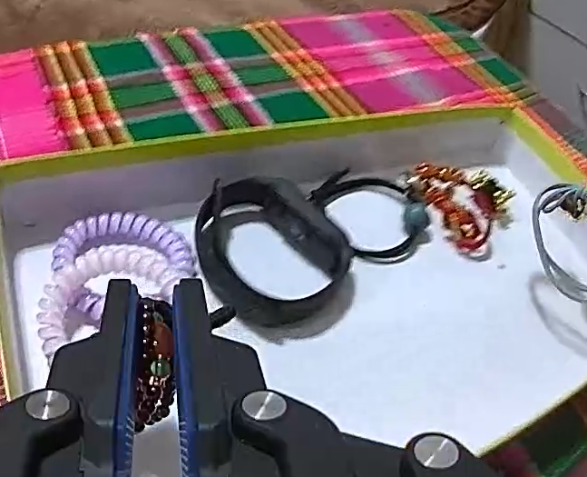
For this image, is the surface at (395, 437) less than 40 centimeters away from the camera? yep
Depth to the surface at (286, 423), please. (Unit: cm) Roughly 8.2 centimeters from the viewpoint.
Depth ordering question: the surface at (0, 342) in front of the surface at (540, 120) relative to the camera? yep
